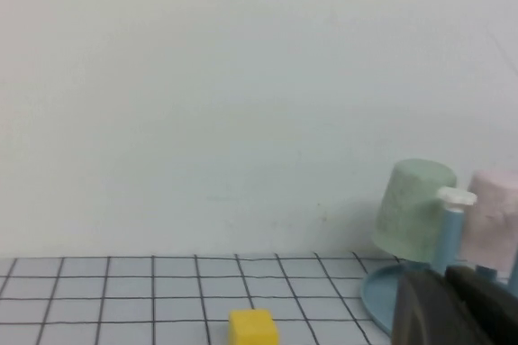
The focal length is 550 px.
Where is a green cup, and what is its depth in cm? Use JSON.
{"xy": [410, 207], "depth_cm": 51.8}
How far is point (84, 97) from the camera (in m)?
0.566
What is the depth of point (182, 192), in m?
0.615
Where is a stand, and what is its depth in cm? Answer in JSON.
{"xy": [382, 292], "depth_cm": 58.7}
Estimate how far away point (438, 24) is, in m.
0.597
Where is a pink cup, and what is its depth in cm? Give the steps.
Position in the image: (493, 216)
Edges: (487, 267), (497, 172)
Apparent size = √((497 − 487)² + (267 − 172)²) = 96 px
True size ≈ 8.8 cm
Distance from the camera = focal length × true size ÷ apparent size = 550 × 8.8 ÷ 96 = 50.4 cm
